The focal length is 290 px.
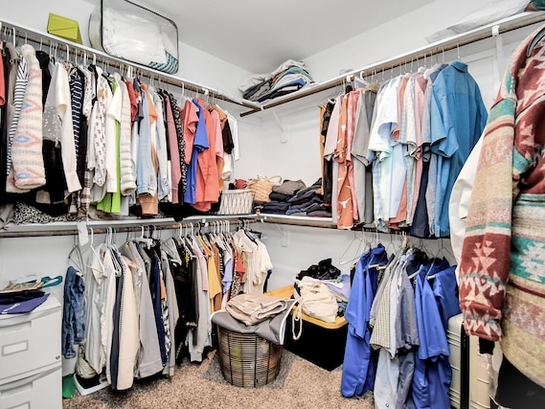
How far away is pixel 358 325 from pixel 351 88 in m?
1.56

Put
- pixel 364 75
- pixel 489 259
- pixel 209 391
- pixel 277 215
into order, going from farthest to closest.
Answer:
pixel 277 215
pixel 364 75
pixel 209 391
pixel 489 259

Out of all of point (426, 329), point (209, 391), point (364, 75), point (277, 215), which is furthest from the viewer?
point (277, 215)

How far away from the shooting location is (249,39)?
8.01ft

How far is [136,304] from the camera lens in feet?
5.70

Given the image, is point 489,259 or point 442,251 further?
point 442,251

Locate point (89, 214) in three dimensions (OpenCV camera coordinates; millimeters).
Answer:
(-1087, 57, 1733)

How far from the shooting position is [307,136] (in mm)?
2703

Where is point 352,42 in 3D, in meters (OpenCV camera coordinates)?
(0.66, -1.34, 2.44)

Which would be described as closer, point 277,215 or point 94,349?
point 94,349

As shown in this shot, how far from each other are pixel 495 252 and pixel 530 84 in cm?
37

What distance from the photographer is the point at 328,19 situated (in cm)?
219

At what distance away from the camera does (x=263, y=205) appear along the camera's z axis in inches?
103

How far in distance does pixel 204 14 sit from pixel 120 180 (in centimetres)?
137

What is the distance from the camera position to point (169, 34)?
6.80ft

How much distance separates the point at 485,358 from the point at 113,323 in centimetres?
172

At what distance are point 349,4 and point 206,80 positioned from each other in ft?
4.38

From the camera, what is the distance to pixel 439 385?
1.50 meters

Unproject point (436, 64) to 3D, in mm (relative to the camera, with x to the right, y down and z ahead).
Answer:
(992, -848, 1796)

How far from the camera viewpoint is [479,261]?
65 centimetres

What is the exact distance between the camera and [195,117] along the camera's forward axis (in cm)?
202

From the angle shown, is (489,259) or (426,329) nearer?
(489,259)

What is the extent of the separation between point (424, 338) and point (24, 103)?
225 cm
